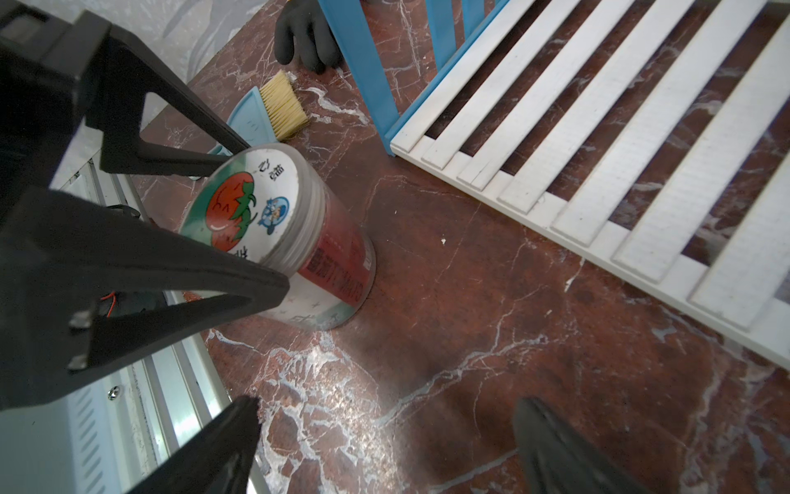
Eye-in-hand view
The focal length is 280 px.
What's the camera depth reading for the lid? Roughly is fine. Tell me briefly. 140 millimeters.
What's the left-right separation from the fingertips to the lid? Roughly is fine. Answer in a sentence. It's 75 millimeters left.
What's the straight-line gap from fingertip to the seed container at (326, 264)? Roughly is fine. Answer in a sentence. That's about 73 millimeters.
